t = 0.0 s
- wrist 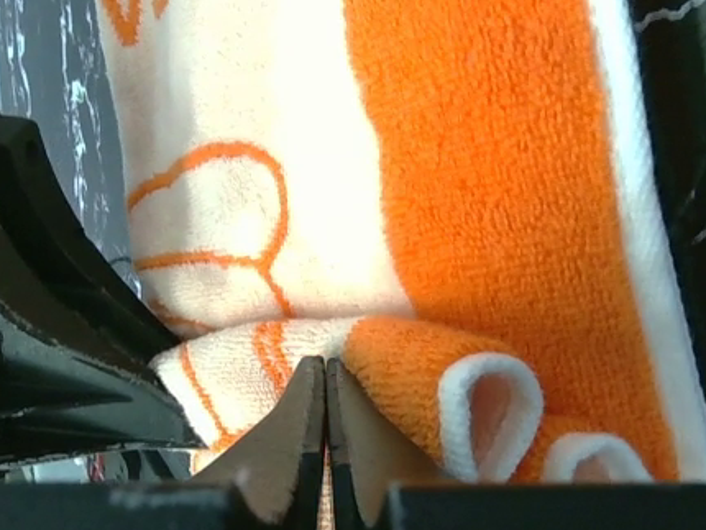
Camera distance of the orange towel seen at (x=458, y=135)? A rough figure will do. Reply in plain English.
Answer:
Somewhere near 12cm.
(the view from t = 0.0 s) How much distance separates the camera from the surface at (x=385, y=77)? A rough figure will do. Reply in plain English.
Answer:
Roughly 13cm from the viewpoint.
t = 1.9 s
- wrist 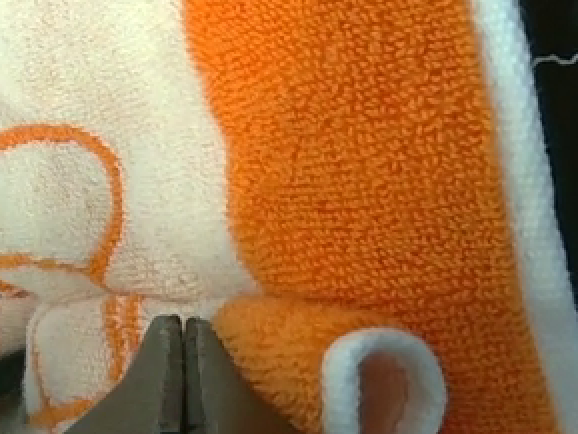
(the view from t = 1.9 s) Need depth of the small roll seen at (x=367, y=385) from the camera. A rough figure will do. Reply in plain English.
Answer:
Its depth is about 11cm.
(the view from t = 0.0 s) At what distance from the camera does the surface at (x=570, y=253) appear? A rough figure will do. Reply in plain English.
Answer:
Its depth is about 11cm.
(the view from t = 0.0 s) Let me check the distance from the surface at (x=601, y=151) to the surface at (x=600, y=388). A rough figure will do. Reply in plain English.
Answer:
4cm
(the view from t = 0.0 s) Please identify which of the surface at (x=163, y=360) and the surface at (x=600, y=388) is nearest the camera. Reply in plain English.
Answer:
The surface at (x=600, y=388) is closest.
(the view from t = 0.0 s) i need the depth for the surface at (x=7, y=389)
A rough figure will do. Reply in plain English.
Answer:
Roughly 20cm.
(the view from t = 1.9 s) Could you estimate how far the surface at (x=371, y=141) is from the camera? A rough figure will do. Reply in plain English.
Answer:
Its depth is about 12cm.
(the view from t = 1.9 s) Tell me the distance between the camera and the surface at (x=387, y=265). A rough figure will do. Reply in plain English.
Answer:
Roughly 12cm from the viewpoint.
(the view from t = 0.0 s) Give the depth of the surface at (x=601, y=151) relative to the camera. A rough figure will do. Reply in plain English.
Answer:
Looks like 11cm.
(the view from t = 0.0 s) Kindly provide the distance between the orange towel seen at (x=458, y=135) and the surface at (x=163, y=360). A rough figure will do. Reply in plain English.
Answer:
About 13cm, straight-line.
